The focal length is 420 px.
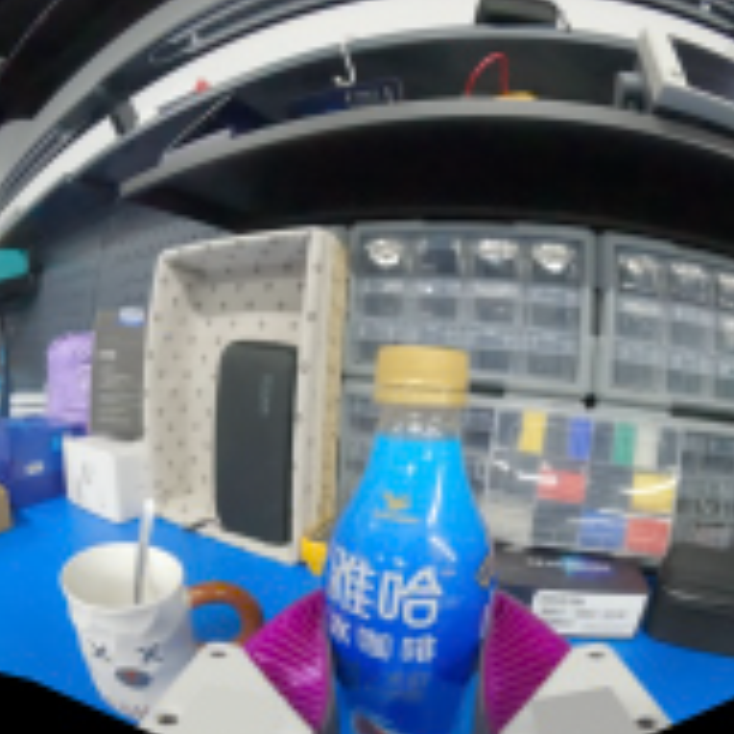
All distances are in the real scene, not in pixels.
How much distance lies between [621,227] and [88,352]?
2.802ft

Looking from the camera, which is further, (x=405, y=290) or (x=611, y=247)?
(x=405, y=290)

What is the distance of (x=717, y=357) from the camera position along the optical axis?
1.103 ft

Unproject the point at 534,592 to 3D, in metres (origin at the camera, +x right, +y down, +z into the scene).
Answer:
(0.132, 0.177, 0.279)

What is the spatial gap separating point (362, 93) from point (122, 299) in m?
0.753

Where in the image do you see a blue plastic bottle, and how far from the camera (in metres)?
(405, 587), 0.094 metres

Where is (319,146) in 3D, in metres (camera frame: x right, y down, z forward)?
(-0.055, -0.235, 0.398)

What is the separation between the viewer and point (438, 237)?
1.490 feet

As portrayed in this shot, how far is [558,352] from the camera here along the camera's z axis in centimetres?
40.4

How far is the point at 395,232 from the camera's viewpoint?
47.2 cm

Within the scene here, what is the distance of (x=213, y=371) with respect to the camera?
0.544 meters

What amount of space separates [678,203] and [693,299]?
126mm

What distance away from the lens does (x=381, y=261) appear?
0.478 meters

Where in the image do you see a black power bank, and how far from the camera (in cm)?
[247,381], 43.0 cm

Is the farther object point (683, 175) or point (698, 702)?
point (683, 175)

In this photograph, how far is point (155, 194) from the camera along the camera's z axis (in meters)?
0.503

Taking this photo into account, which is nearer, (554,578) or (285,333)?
(554,578)

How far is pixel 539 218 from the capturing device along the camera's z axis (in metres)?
0.544

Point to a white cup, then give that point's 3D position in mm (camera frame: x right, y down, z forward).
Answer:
[127,616], at (-122, 115, 151)

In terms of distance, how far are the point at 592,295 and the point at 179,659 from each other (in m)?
0.473
